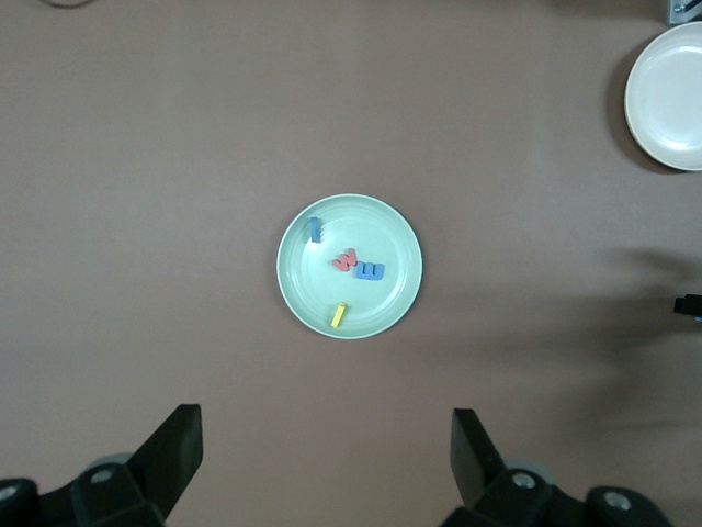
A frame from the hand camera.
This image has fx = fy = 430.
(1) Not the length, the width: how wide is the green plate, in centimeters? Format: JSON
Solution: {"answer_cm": 20.0}
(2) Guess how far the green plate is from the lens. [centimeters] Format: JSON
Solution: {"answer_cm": 59.9}
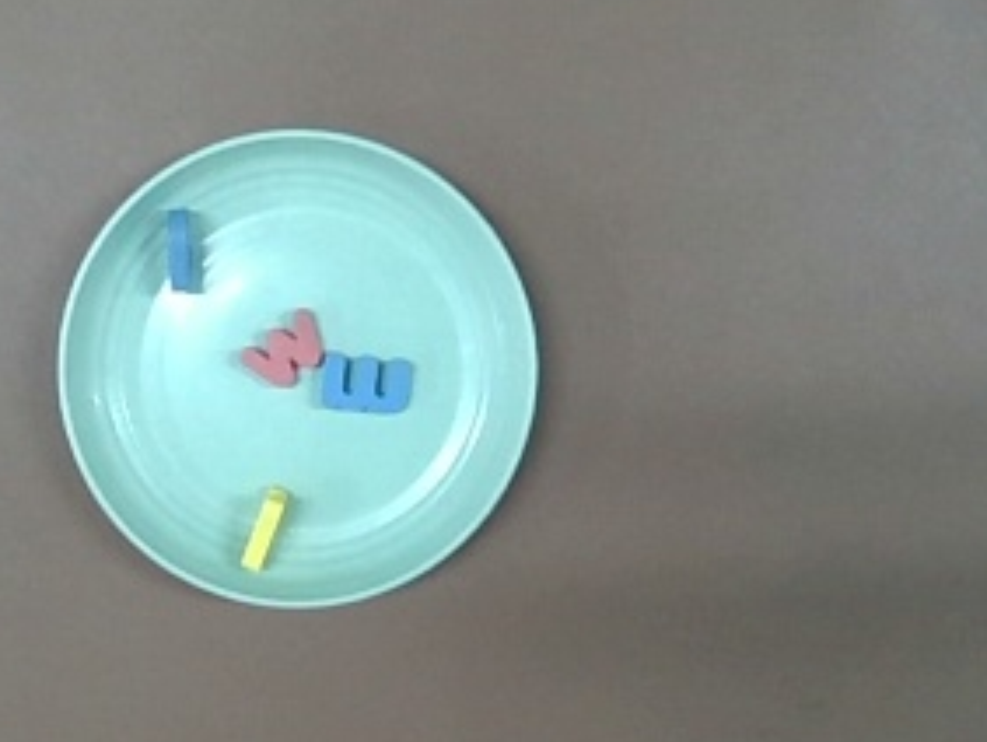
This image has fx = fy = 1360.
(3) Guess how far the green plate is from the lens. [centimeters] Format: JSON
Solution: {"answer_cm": 57.8}
